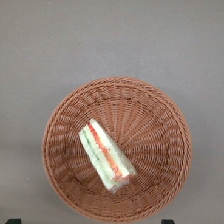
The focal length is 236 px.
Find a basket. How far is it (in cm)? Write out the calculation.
Location: (158, 114)
Opposite edges: (42, 150), (191, 150)
Size in pixels = 191 - 42 = 149 px
Actual size ≈ 29.2 cm
Distance from the camera = focal length · actual size / size in pixels = 236 · 29.2 / 149 = 46.2 cm
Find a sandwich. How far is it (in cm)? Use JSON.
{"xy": [106, 156], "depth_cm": 41.7}
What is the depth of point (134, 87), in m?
0.43
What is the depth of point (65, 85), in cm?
49.5
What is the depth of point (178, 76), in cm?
48.6
